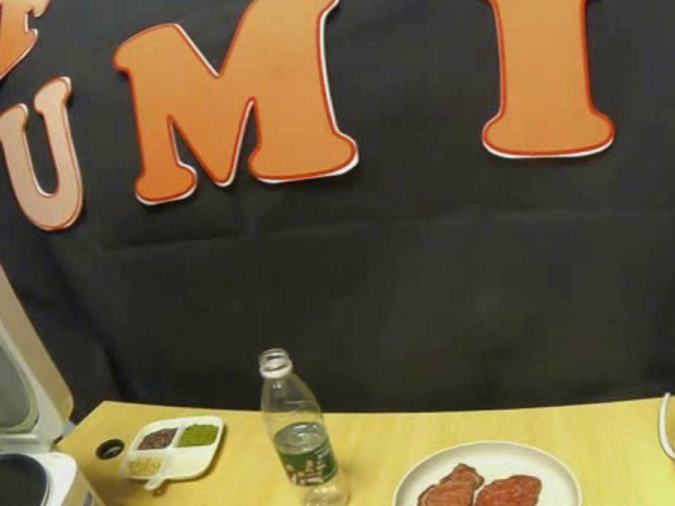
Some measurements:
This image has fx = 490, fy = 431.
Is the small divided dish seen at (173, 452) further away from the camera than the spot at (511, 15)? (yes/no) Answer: yes
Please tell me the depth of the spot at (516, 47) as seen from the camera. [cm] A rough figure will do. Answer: 49cm
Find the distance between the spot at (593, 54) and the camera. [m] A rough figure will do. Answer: 0.47m
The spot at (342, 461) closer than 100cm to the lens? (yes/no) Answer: yes
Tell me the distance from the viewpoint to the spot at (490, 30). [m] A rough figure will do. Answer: 0.50m
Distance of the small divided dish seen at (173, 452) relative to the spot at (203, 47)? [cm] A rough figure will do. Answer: 64cm
